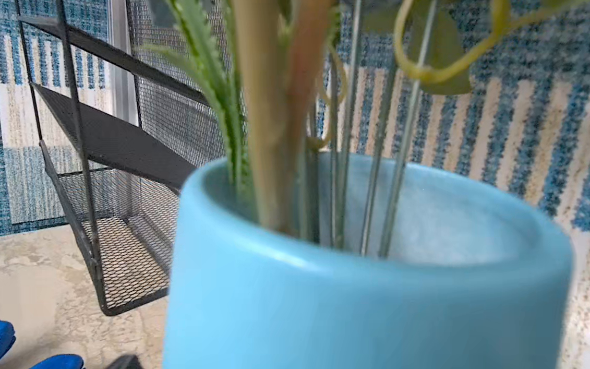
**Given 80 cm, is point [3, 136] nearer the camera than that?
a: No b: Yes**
b

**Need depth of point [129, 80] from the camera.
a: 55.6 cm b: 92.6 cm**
a

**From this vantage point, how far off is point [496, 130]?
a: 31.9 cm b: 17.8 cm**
b

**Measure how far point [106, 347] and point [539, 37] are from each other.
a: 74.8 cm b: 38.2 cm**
b

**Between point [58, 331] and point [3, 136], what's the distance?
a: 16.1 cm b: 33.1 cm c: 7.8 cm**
b

